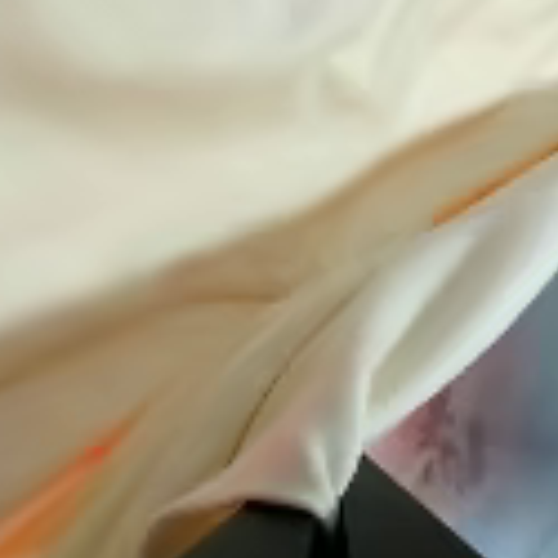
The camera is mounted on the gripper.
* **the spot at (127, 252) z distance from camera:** 304 millimetres.
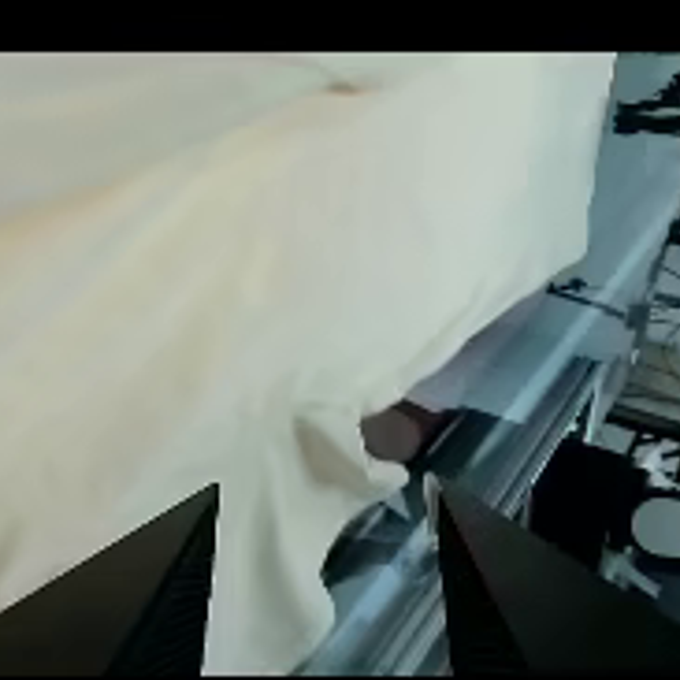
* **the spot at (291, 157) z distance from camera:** 341 millimetres.
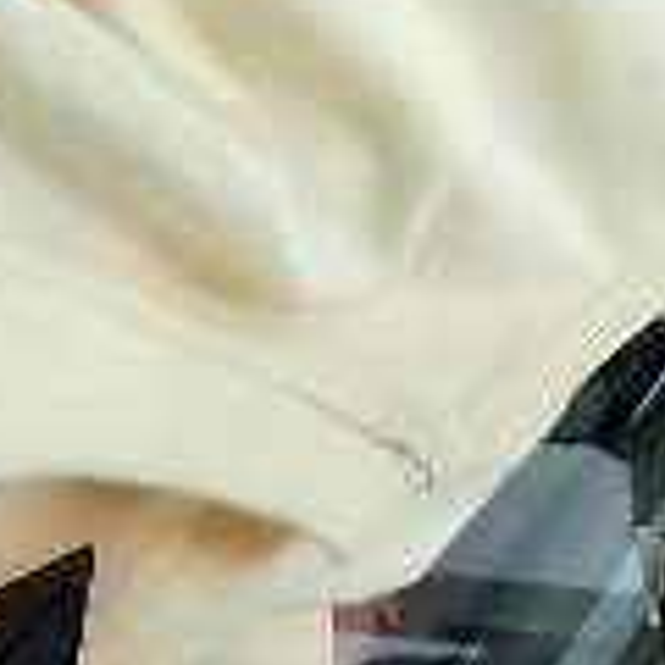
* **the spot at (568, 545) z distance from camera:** 447 millimetres.
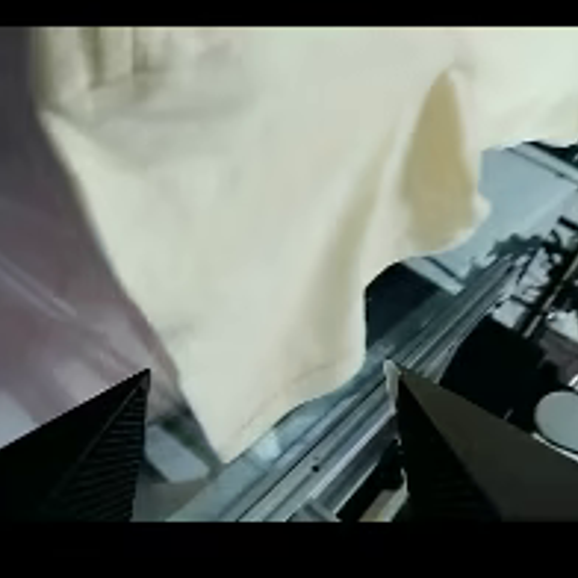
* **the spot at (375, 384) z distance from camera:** 567 millimetres.
